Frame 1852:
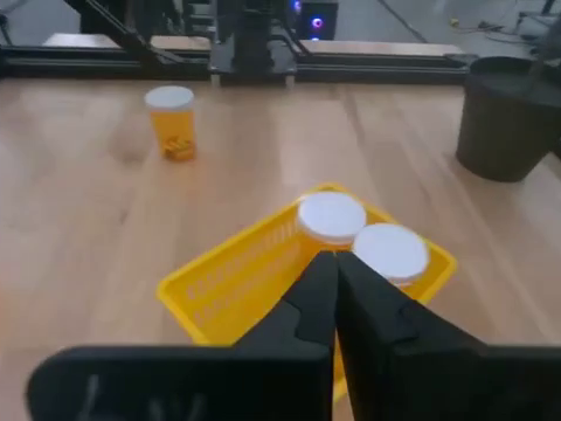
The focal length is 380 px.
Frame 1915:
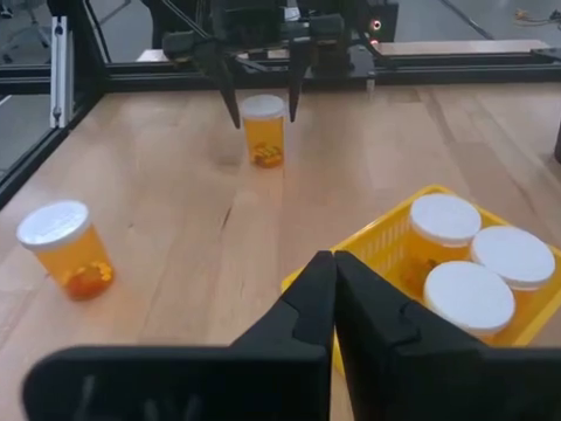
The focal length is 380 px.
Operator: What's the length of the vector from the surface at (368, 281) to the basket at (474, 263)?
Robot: 16.4 cm
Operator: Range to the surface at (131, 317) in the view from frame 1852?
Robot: 27.1 cm
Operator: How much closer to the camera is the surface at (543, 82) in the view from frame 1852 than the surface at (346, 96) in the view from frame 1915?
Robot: 16.0 cm
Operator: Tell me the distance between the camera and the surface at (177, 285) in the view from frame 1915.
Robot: 30.7 cm
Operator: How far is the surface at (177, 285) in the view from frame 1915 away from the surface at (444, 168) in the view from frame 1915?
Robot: 29.7 cm
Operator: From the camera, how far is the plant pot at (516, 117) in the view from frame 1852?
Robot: 34.0 cm
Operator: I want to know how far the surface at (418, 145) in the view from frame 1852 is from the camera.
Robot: 45.3 cm
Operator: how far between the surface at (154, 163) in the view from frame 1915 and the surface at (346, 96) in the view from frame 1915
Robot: 28.4 cm
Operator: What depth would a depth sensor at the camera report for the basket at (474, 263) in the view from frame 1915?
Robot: 21.7 cm
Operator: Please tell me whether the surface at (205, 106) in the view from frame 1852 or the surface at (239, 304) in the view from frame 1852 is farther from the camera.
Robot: The surface at (205, 106) in the view from frame 1852
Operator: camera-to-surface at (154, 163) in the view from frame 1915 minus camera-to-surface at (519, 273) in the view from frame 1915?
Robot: 23.4 cm
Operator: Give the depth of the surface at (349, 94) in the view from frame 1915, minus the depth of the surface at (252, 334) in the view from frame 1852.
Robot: 49.1 cm
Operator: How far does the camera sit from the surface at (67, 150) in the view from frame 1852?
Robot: 42.2 cm
